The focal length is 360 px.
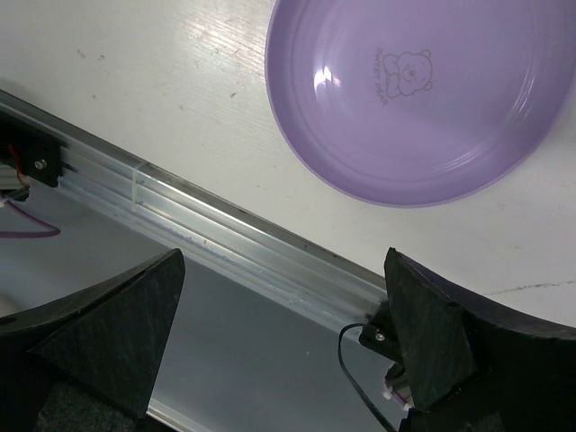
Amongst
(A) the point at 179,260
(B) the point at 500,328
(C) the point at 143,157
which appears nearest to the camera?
(B) the point at 500,328

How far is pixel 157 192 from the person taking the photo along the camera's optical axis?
39.5 cm

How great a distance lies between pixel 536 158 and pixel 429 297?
0.22 metres

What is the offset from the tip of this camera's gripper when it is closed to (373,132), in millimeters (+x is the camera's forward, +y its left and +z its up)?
(134, -68, 84)

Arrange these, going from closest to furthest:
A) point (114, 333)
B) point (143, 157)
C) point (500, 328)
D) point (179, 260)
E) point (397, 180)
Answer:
point (500, 328) < point (114, 333) < point (179, 260) < point (397, 180) < point (143, 157)

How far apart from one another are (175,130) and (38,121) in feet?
0.61

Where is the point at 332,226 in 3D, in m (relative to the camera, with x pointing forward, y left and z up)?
(0.344, -0.036, -0.012)

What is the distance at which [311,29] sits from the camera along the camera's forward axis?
0.26 meters

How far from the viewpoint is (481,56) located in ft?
0.77

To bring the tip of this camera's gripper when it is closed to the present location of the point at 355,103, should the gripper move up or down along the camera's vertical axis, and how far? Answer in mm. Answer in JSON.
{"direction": "up", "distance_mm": 105}

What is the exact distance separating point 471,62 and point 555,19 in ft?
0.16

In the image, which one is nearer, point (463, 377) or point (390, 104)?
point (463, 377)

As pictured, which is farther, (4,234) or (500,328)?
(4,234)

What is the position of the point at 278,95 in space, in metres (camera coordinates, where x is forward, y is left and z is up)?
(0.275, 0.013, 0.092)

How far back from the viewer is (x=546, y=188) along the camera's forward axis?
0.26 m

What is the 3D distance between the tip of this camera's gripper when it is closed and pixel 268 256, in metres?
0.24

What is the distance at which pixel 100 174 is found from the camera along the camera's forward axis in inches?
16.15

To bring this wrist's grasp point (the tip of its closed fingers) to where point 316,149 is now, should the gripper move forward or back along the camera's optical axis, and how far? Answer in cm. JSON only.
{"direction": "forward", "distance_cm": 14.6}

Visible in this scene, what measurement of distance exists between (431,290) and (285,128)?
21.1cm

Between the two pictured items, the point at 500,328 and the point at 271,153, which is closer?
the point at 500,328

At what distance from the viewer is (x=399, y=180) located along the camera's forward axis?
29.0 centimetres

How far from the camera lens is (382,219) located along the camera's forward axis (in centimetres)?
32.2

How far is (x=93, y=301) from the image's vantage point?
89 millimetres

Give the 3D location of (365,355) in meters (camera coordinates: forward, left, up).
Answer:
(0.415, -0.083, -0.166)

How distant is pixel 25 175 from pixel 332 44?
417 mm

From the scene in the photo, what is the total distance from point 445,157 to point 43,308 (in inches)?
10.58

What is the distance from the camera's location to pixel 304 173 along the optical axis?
1.065 feet
